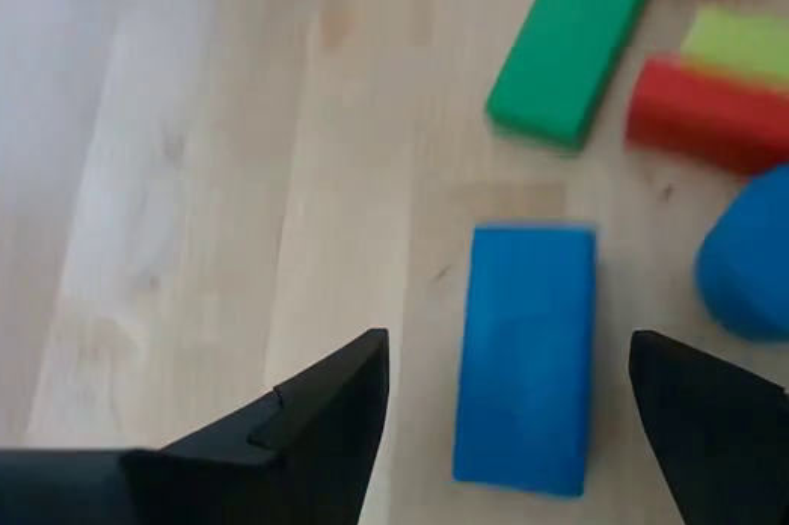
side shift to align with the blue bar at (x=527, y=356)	Right by 0.4 cm.
